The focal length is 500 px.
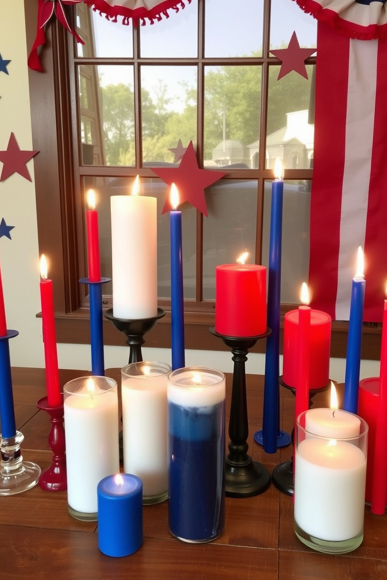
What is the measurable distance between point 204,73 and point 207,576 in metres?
1.73

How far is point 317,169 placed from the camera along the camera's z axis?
69.8 inches

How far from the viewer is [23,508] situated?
66cm

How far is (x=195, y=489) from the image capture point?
573 millimetres

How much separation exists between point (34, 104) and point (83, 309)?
0.80m

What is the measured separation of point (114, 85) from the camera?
192 cm

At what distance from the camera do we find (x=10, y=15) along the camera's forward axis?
71.3 inches

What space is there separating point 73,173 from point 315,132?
0.92 metres

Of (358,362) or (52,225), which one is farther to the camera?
(52,225)

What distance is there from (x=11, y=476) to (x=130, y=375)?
24cm

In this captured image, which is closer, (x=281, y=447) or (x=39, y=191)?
(x=281, y=447)

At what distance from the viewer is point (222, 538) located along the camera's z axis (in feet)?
1.96

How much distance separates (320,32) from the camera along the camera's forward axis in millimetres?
1683

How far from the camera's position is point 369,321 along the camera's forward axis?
1827 mm

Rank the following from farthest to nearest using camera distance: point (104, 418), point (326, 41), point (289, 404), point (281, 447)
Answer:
1. point (326, 41)
2. point (289, 404)
3. point (281, 447)
4. point (104, 418)

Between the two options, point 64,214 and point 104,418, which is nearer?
point 104,418

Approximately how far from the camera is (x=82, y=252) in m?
2.01

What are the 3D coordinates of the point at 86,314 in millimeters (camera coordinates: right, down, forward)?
(-429, 96, 1995)

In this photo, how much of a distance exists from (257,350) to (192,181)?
0.69 m

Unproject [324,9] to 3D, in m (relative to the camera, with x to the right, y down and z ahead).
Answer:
(0.42, -0.91, 1.61)

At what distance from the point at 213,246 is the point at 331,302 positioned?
0.51 meters

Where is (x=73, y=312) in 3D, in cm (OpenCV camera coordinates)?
(-49, 9, 201)

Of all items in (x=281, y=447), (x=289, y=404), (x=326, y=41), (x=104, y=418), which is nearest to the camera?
(x=104, y=418)
